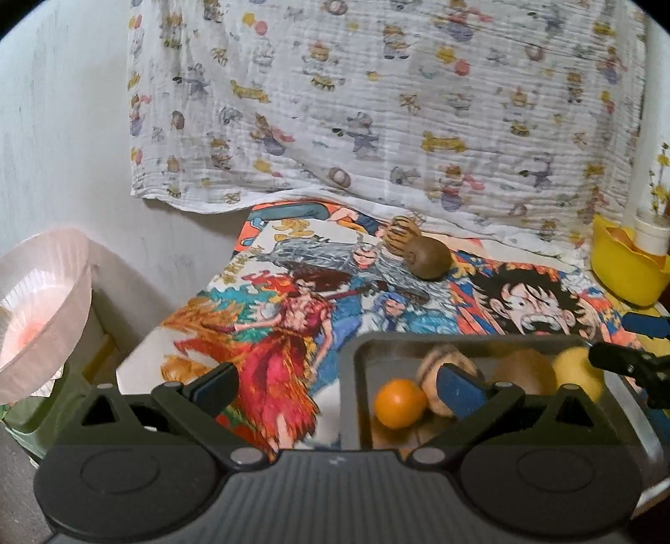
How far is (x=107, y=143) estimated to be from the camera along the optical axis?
47.0cm

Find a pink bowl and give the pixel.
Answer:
[42,309]

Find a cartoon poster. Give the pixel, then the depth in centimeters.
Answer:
[293,318], 27.6 centimeters

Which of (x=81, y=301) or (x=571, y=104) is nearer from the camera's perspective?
(x=571, y=104)

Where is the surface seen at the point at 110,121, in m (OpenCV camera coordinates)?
(-0.472, -0.350, 0.441)

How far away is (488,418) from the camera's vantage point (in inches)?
2.78

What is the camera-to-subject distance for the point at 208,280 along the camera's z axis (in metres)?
0.640

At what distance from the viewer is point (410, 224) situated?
1.267 feet

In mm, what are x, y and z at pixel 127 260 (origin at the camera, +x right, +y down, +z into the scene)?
(-521, -75, 639)

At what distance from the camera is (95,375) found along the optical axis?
73.0 centimetres

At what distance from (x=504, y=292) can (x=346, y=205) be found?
0.885 ft

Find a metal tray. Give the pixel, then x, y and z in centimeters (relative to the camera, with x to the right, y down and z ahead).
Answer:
(356, 376), at (1.3, 6.4, 22.3)

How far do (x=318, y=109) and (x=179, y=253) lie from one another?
1.375ft

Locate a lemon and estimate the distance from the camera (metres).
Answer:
(575, 372), 0.187 metres

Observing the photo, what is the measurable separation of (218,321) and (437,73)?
1.425 ft

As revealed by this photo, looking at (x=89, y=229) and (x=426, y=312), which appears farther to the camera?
(x=89, y=229)

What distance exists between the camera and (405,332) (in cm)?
26.7

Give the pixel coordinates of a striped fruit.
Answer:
(435, 368)

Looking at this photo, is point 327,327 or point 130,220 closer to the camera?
point 327,327

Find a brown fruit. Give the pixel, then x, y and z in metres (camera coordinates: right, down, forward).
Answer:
(523, 368), at (0.136, 0.057, 0.193)

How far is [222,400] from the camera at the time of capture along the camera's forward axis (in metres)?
0.112

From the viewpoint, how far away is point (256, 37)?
1.156 ft

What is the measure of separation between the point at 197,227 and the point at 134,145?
22.4cm
